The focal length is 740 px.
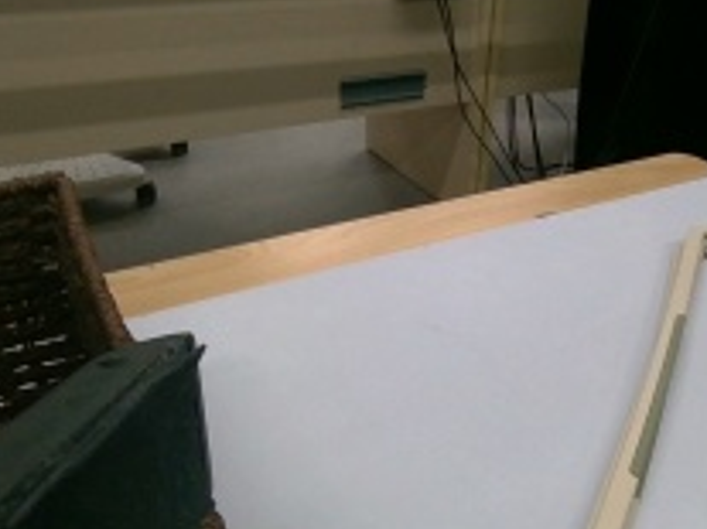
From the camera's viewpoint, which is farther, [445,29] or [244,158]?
[244,158]

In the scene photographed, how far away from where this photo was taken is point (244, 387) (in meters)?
0.407

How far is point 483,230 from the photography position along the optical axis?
1.994ft

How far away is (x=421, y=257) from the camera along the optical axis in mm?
531

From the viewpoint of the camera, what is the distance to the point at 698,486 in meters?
0.332

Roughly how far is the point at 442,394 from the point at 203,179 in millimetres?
1822

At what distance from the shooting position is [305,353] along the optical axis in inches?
17.03

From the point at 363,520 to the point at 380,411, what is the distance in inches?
2.93

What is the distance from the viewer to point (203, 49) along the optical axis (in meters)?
1.474

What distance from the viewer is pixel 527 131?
6.519 ft

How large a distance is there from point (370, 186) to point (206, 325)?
1.682 m

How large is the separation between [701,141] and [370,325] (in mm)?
1181

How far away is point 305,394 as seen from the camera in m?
0.400

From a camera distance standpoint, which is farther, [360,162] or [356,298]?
[360,162]

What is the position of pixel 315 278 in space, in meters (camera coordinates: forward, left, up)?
(0.506, 0.023, -0.010)

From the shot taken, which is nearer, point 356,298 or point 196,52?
point 356,298

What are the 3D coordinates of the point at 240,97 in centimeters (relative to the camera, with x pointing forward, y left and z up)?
(154.8, 21.5, 32.9)
